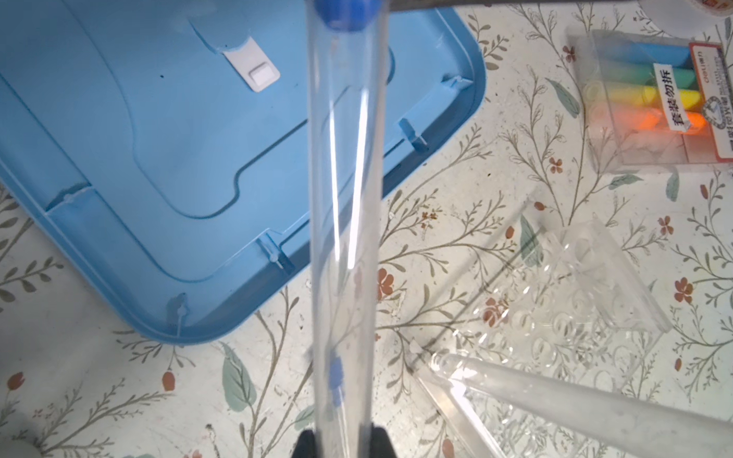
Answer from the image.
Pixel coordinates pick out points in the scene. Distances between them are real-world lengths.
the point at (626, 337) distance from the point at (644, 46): 8.0 inches
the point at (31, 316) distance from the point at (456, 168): 9.3 inches
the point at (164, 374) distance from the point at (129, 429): 1.0 inches
